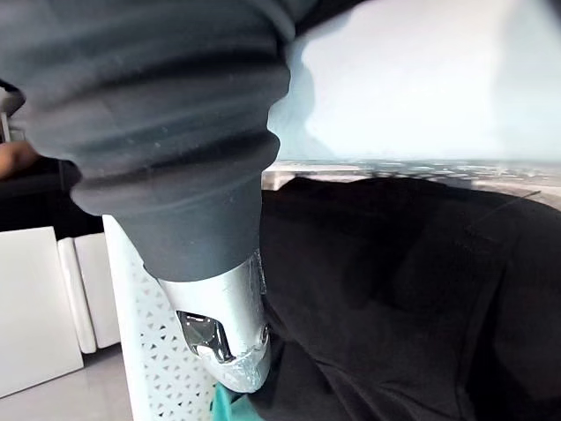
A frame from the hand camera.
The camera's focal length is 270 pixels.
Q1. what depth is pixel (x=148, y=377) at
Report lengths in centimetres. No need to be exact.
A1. 19 cm

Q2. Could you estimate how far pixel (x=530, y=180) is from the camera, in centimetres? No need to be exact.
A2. 8 cm

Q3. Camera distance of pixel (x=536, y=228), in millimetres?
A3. 97 mm

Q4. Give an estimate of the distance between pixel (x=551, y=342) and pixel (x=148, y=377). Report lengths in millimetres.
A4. 226 mm

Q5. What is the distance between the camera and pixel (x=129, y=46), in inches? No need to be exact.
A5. 2 in

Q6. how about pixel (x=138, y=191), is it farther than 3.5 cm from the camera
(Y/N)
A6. Y

